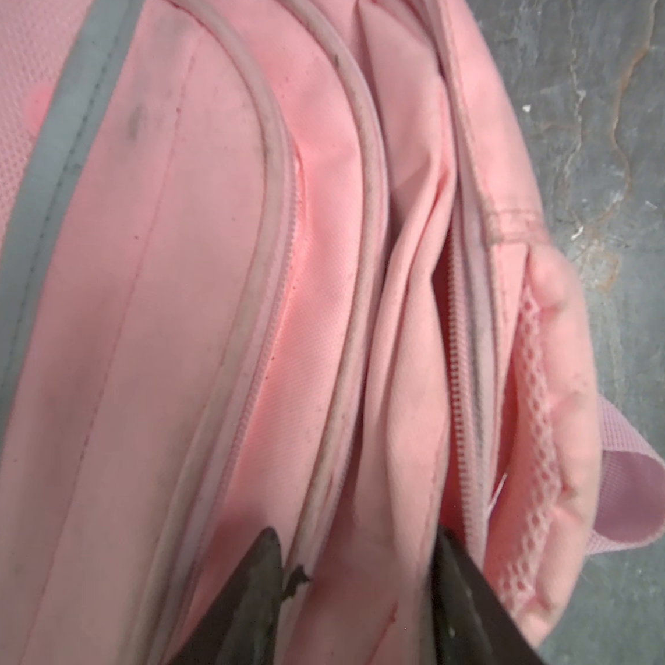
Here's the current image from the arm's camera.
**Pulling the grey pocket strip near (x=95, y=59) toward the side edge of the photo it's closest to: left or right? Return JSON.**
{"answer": "left"}

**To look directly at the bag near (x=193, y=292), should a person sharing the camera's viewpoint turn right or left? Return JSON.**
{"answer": "left"}

